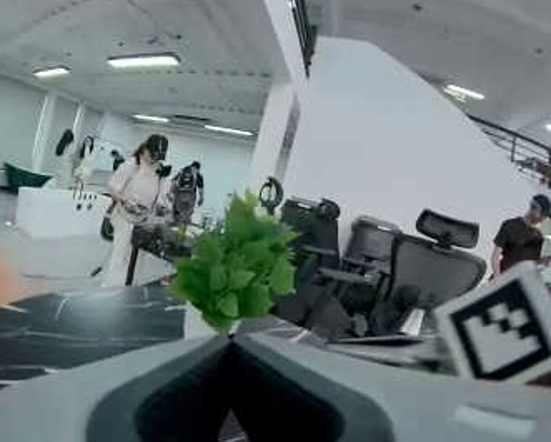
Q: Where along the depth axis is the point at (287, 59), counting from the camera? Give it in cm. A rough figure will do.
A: 237 cm
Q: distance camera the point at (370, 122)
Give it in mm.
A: 3475 mm
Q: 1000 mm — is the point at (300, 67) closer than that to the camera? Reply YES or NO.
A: NO
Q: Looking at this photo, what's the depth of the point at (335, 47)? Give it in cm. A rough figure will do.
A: 357 cm
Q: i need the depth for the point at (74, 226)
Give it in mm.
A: 3017 mm
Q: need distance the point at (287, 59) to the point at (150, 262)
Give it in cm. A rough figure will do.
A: 270 cm
